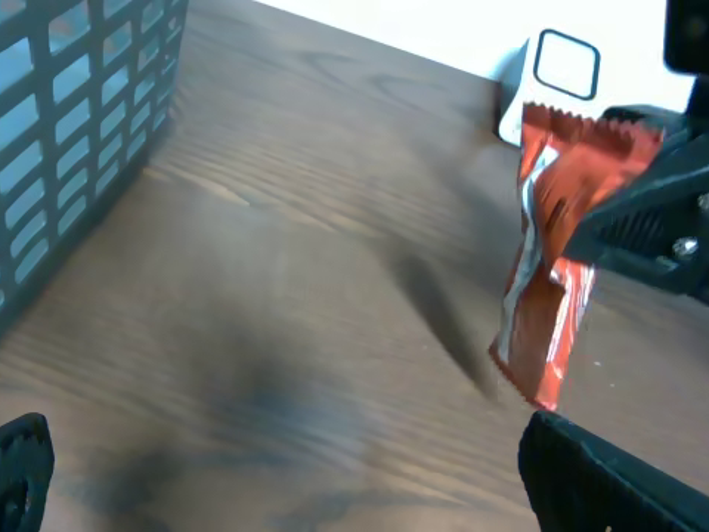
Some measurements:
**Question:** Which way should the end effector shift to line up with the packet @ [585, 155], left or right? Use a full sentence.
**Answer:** From the hand's current position, the packet @ [585, 155] is to the right.

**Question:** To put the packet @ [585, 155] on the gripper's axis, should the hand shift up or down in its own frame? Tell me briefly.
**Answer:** Go up.

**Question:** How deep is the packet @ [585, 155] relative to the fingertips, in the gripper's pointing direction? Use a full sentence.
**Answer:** Counting only the direction the gripper points, the packet @ [585, 155] is ahead of the jaw tips by 0.121 m.

